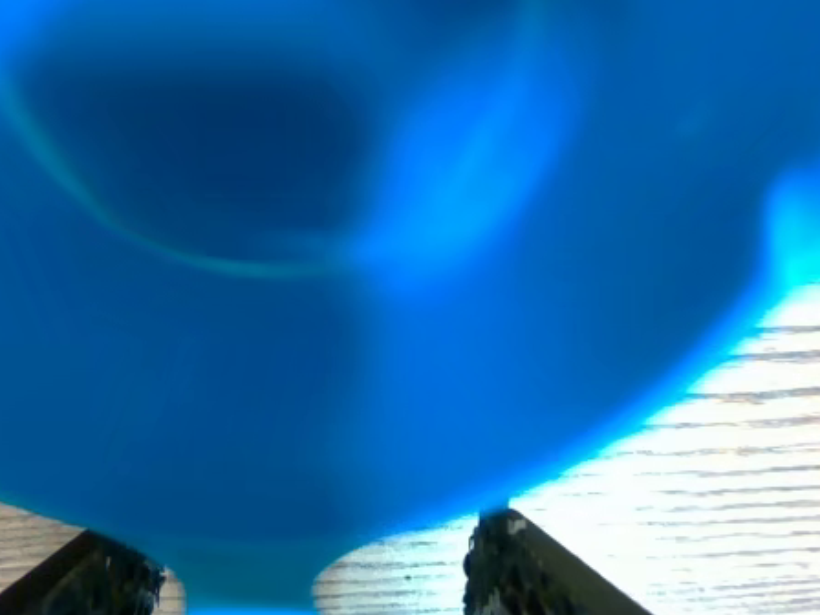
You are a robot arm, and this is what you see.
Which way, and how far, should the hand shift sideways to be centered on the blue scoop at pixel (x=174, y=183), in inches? left 1.0 inches
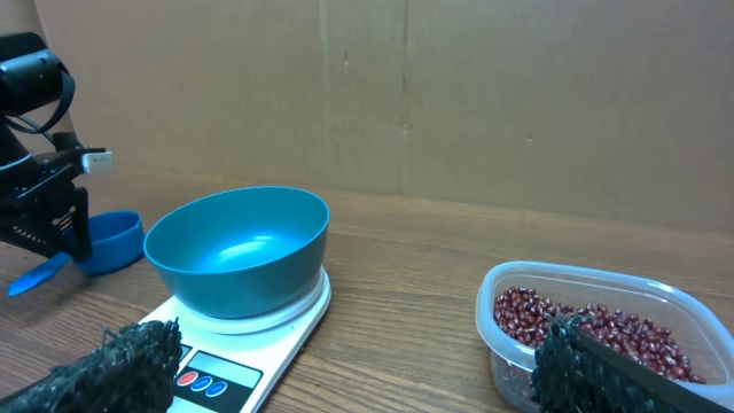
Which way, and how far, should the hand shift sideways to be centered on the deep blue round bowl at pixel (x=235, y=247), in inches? left 5.8 inches
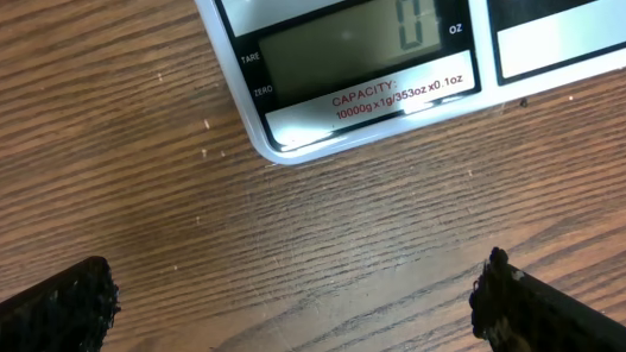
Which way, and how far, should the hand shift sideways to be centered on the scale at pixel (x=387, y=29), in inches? right 1.0 inches
